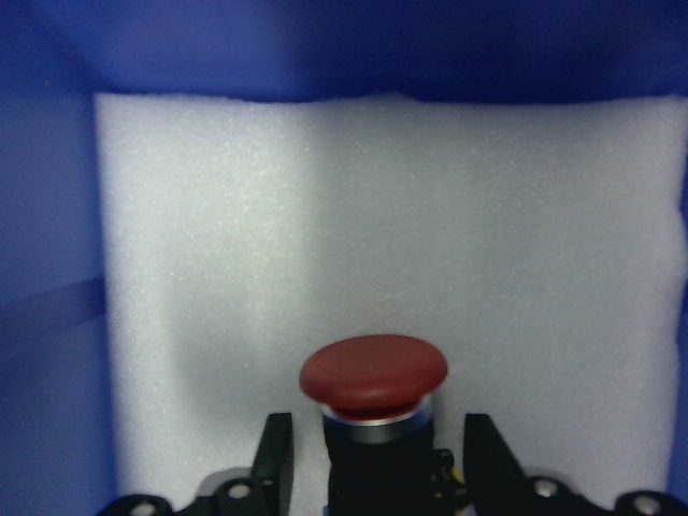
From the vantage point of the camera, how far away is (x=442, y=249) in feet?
0.486

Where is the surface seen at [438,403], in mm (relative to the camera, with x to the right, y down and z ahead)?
(28, 44, 154)

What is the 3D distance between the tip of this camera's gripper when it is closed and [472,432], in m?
0.030

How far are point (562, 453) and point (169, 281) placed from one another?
0.132m

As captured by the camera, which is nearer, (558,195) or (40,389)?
(40,389)

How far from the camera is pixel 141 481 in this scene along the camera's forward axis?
0.513ft

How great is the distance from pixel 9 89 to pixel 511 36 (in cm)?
11.8

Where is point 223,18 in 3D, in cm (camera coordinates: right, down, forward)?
(-3.0, -5.8, 11.9)

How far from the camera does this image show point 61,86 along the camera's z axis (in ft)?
0.418

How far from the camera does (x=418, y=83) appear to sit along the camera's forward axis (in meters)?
0.139

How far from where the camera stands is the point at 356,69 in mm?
135

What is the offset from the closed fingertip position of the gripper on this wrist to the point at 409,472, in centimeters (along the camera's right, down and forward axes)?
(0.3, -0.4, -3.6)

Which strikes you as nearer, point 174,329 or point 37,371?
point 37,371

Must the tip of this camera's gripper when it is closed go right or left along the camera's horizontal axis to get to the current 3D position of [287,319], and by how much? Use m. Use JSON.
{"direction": "left", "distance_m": 0.030}

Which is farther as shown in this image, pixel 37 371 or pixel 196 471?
pixel 196 471

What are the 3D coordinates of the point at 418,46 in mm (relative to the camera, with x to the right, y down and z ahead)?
(18, -55, 128)

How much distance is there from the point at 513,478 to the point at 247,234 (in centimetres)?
9.6

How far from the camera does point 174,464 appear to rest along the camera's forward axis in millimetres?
156

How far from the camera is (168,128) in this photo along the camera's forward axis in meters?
0.144

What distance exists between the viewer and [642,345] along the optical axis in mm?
151

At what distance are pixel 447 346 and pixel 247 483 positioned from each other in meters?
0.070

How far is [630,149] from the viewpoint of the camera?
0.144 metres

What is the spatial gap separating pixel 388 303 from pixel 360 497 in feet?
0.175

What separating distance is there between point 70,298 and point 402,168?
0.098m
